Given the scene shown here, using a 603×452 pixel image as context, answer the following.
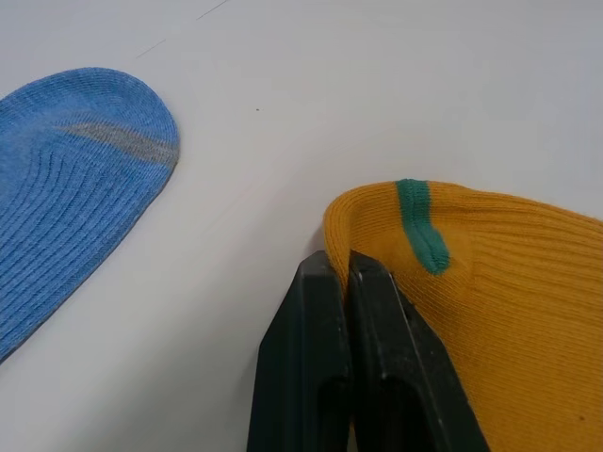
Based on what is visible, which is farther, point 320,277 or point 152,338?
point 152,338

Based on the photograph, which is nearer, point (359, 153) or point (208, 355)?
point (208, 355)

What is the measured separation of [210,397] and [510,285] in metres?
0.082

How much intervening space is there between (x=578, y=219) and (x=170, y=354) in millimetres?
119

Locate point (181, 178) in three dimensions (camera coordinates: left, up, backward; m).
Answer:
(0.042, 0.015, -0.131)

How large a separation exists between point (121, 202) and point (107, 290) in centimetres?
3.0

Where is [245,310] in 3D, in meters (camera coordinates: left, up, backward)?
(0.015, -0.024, -0.102)

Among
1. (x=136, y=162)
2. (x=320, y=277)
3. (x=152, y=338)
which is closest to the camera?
(x=320, y=277)

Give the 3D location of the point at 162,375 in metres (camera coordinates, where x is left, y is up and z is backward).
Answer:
(0.035, -0.039, -0.094)

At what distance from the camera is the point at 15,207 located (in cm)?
11.7

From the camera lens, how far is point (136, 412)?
0.090 meters

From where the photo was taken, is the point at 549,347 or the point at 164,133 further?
the point at 164,133

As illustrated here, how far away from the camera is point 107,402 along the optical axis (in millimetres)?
91

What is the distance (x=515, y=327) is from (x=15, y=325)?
0.428ft

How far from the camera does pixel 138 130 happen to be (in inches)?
5.40

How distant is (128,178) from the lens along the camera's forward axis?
126 mm

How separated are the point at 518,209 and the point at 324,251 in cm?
6.1

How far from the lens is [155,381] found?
9.3cm

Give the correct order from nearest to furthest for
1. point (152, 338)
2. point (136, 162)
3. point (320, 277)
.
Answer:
1. point (320, 277)
2. point (152, 338)
3. point (136, 162)

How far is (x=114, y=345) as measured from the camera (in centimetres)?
9.9

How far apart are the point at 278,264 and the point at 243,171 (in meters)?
0.040

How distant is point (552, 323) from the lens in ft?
0.303

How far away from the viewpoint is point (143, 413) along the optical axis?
0.089 metres
